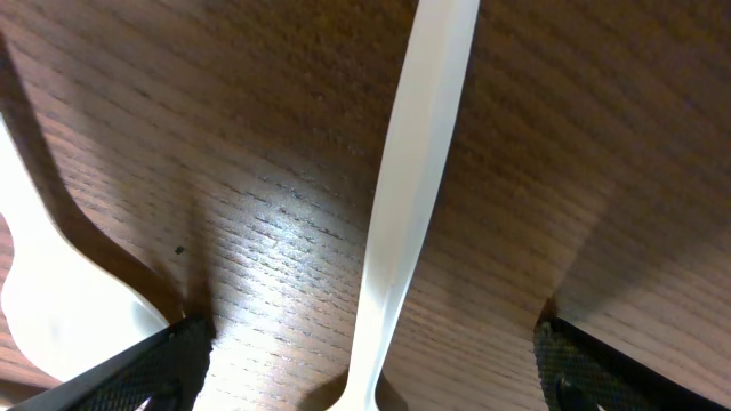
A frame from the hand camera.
How distant is the spoon near [438, 53] from the gripper fingertips (metres)?

approximately 0.070 m

